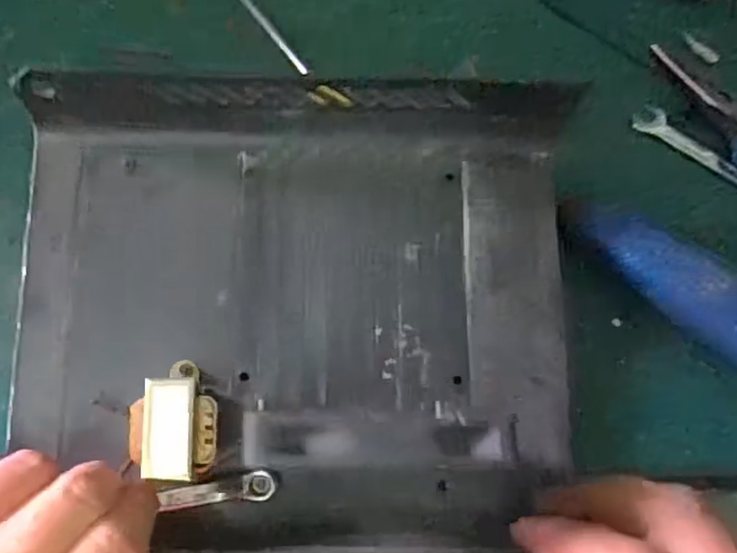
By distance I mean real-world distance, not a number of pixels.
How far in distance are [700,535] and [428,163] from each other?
17.7cm

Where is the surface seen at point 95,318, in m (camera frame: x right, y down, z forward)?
(-0.111, 0.017, 0.260)

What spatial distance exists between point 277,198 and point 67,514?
15.6cm

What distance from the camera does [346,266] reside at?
0.946ft

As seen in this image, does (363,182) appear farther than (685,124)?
No

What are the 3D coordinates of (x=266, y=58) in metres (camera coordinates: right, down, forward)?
(-0.055, -0.113, 0.361)

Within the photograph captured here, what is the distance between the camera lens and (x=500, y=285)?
294mm

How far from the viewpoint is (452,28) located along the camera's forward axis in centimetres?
38.5

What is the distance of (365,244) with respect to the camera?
0.292 meters

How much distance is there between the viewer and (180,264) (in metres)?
0.277

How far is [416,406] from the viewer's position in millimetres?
274

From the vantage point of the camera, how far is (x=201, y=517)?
243 millimetres

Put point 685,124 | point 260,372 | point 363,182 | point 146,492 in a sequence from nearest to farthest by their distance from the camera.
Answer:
point 146,492, point 260,372, point 363,182, point 685,124

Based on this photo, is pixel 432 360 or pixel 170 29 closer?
pixel 432 360

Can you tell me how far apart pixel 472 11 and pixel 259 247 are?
0.646 ft

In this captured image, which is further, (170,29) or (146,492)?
(170,29)

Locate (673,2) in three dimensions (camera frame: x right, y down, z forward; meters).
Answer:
(0.161, -0.145, 0.404)

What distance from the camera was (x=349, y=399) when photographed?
27.3 cm

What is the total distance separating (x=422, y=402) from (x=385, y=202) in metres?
0.088

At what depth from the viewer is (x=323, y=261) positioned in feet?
0.944

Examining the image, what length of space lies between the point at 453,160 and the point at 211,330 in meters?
0.130

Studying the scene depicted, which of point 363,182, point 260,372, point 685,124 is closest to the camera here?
point 260,372

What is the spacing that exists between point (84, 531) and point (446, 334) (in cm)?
16.0
